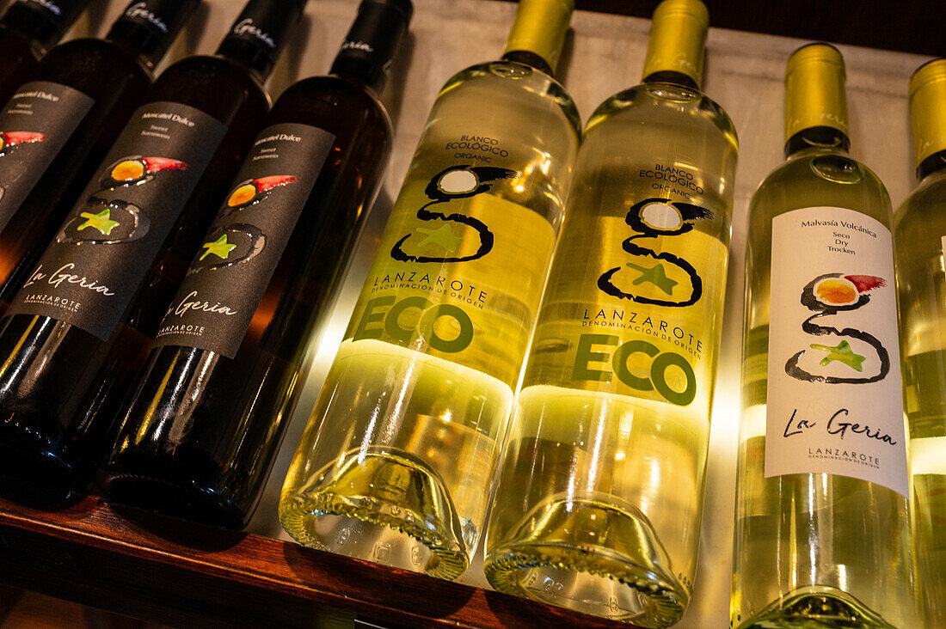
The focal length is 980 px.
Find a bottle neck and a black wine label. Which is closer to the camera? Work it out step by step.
Bottle neck: pixel (817, 141), depth ≈ 52.0 cm
Black wine label: pixel (121, 219), depth ≈ 45.8 cm
Compare the depths: 45.8 < 52.0
Closer to the camera: black wine label
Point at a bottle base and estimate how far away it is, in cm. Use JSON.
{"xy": [589, 564], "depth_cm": 36.0}
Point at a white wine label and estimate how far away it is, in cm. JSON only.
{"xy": [833, 349], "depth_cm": 41.3}
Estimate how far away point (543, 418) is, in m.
0.40
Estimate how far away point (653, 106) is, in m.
0.50
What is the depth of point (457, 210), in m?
0.45
